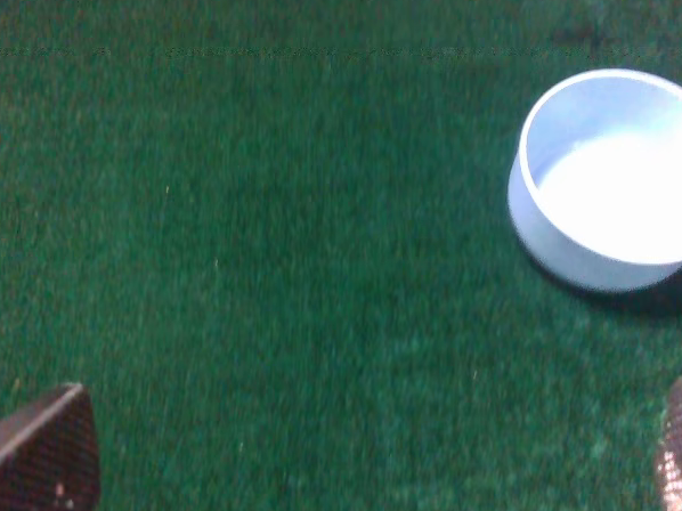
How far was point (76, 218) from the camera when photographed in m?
0.39

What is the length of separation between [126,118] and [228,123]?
6.1 centimetres

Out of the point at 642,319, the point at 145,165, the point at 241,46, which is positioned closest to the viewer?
the point at 642,319

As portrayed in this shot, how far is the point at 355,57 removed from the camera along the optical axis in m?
0.45

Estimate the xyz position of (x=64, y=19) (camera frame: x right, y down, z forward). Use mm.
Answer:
(-178, -152, 454)

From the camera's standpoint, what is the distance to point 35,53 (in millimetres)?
442

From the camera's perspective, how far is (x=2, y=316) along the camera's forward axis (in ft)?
1.20

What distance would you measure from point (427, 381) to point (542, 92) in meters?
0.20

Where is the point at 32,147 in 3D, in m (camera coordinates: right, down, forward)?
(-0.180, -0.063, 0.411)

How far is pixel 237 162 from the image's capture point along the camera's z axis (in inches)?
16.20

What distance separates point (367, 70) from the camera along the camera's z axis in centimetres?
44.3

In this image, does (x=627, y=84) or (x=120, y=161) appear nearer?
(x=627, y=84)

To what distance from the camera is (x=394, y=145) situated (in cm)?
41.9

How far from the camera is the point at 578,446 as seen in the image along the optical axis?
34.5 cm

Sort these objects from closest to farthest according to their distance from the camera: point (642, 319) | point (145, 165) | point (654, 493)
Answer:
1. point (654, 493)
2. point (642, 319)
3. point (145, 165)

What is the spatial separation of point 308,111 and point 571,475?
0.25 meters

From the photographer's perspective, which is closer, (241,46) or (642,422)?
(642,422)

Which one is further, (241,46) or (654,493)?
(241,46)

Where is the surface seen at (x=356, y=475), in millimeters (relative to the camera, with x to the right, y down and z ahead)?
(7, 106, 335)

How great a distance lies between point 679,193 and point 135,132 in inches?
12.49

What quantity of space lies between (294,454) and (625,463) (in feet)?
0.54

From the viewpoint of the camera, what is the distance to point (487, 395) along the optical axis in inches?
13.95

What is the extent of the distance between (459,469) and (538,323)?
91mm
